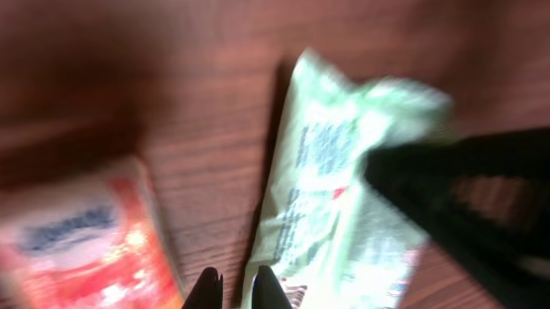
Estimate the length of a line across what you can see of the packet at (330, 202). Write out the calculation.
True size ≈ 6.0 cm
Endpoints: (268, 188), (412, 222)
Apparent size = √((412 − 268)² + (222 − 188)²) = 148 px
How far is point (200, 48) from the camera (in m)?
0.122
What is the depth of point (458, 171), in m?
0.112
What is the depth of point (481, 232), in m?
0.124
